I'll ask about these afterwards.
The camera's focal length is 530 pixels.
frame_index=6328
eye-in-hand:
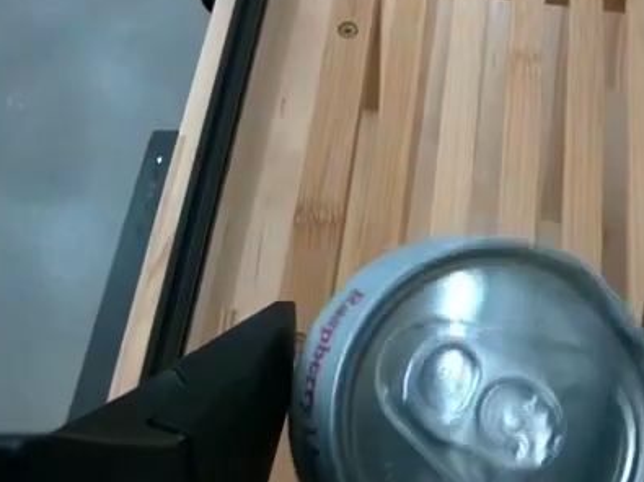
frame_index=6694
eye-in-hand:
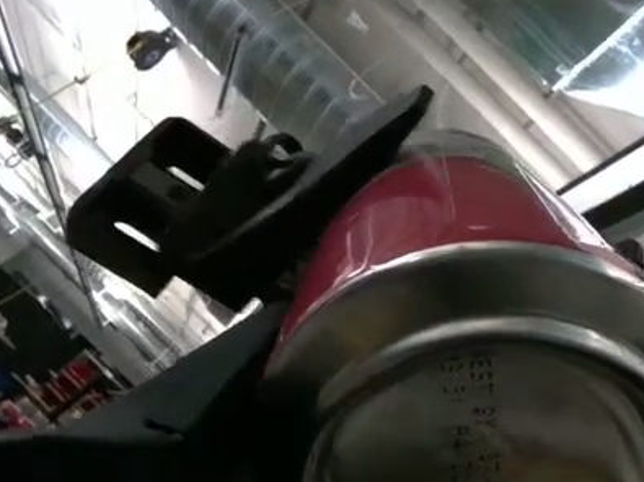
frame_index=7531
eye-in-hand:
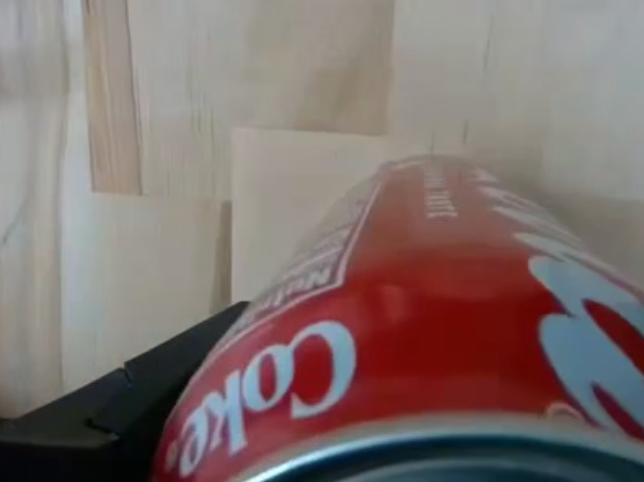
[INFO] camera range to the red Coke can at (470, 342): 5.1 cm
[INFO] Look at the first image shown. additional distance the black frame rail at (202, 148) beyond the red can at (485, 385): 32.3 cm
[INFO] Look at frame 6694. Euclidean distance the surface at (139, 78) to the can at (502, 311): 446.6 cm
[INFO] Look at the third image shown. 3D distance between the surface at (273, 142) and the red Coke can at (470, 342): 11.3 cm
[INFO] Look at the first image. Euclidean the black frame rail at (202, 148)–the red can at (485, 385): 35.3 cm
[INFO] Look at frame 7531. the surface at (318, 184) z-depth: 15.4 cm
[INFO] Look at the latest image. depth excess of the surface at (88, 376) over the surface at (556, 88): 4.9 cm
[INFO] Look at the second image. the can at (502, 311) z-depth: 6.5 cm
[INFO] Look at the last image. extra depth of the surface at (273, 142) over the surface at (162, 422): 8.4 cm
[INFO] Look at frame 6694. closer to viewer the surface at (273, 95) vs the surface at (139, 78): the surface at (273, 95)
